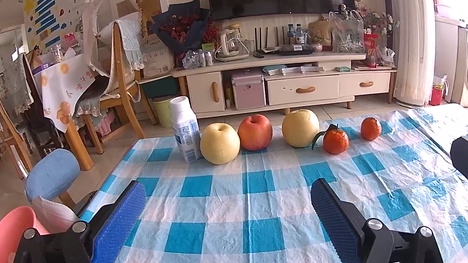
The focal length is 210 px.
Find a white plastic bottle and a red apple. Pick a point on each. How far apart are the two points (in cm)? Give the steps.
White plastic bottle: pixel (185, 134), depth ~ 40.5 cm
Red apple: pixel (255, 132), depth ~ 41.7 cm
Offset in the image plane ~ 13.8 cm
Depth offset = 41.7 - 40.5 = 1.2 cm
Total distance = sqrt(offset in the image plane**2 + depth offset**2) = sqrt(13.8**2 + 1.2**2) = 13.9 cm
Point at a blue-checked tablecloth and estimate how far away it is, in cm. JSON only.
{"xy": [248, 238], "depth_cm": 25.5}
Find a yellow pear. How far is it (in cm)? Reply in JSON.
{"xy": [220, 143], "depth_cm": 38.7}
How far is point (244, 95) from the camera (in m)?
1.409
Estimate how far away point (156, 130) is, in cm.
163.2
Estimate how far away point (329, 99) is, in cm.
143.7
